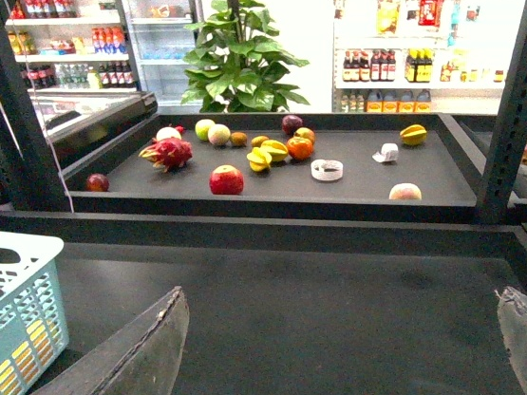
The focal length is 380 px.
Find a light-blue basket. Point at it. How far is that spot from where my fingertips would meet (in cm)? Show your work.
Where the fingertips would meet: at (334, 296), depth: about 10.0 cm
Light-blue basket: at (32, 318), depth: about 51.6 cm
Ahead = object depth - fingertip depth = 51.6 - 10.0 = 41.6 cm
Right of the fingertips: about -38.2 cm
Down from the fingertips: about 12.5 cm
Total distance = sqrt(ahead^2 + right^2 + down^2) = sqrt(41.6^2 + (-38.2)^2 + 12.5^2) = 57.8 cm
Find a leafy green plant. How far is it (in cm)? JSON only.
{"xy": [233, 87], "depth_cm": 215.3}
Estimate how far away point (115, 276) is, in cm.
76.1
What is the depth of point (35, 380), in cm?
54.0
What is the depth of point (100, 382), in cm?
6.6
